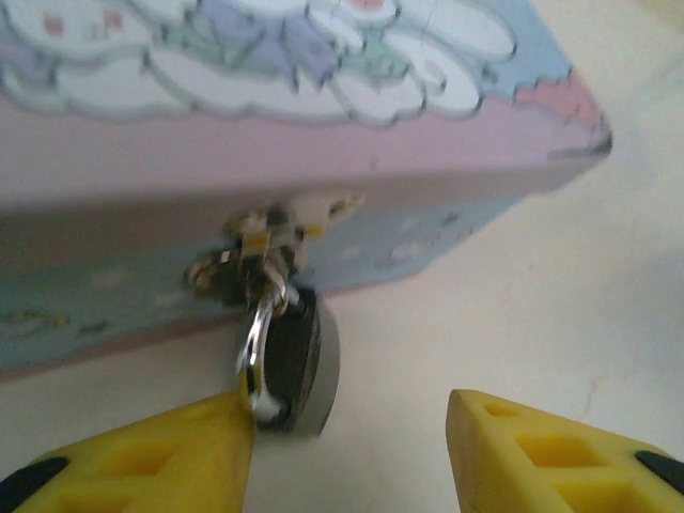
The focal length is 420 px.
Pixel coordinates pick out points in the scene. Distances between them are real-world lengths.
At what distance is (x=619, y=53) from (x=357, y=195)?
1.432 feet

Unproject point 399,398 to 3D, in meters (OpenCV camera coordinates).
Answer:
(0.017, 0.045, 0.130)

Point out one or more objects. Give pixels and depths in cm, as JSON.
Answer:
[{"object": "cartoon tin", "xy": [267, 139], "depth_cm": 5.4}, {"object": "padlock", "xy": [301, 363], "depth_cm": 9.0}]

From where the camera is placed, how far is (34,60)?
44mm

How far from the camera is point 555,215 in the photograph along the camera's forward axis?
214 millimetres

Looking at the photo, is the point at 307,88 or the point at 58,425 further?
the point at 58,425

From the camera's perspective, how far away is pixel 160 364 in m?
0.104

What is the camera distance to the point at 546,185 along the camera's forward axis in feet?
0.321

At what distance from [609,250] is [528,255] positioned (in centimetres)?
6.8

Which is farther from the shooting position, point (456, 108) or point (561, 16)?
point (561, 16)

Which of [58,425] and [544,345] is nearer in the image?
[58,425]

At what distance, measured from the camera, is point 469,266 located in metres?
0.169

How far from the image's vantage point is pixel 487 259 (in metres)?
0.176

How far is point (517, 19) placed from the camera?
10.7 centimetres

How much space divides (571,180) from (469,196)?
0.032 metres

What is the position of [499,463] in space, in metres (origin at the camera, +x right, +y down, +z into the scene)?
(0.024, 0.032, 0.064)

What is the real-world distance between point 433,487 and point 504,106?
0.346 feet

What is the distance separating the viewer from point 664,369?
19.9 centimetres
